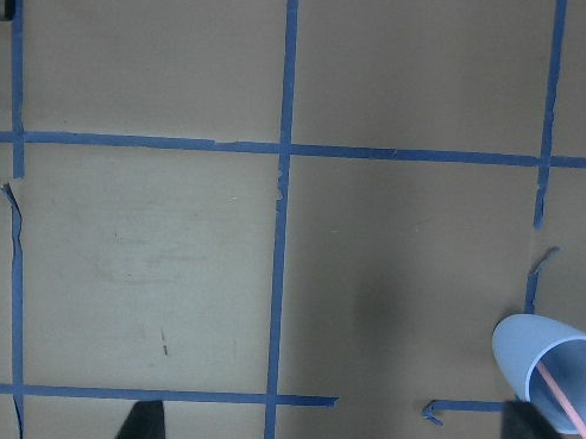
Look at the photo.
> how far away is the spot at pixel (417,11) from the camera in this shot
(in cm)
~49.2 cm
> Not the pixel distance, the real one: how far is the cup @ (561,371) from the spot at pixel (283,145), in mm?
~325 mm
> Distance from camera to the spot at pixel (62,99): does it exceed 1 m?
no
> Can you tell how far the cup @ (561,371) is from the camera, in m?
~0.501 m
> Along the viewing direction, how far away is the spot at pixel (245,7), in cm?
~48.7 cm
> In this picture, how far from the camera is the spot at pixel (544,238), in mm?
~522 mm
